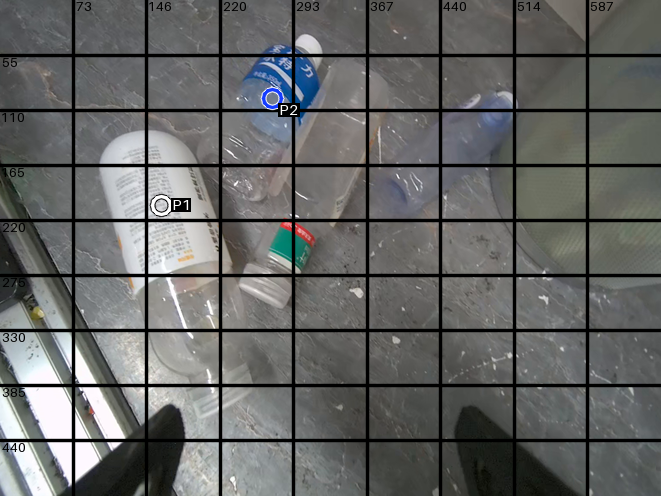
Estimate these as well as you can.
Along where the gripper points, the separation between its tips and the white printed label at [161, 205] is 0.119 metres.
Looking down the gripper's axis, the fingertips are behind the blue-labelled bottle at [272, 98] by 0.201 metres.
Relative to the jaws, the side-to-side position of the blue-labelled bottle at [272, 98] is 0.038 metres left.
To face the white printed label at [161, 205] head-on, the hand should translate 0.102 metres left and 0.029 metres up.
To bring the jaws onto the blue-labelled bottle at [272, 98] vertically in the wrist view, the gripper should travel 0.087 metres up.
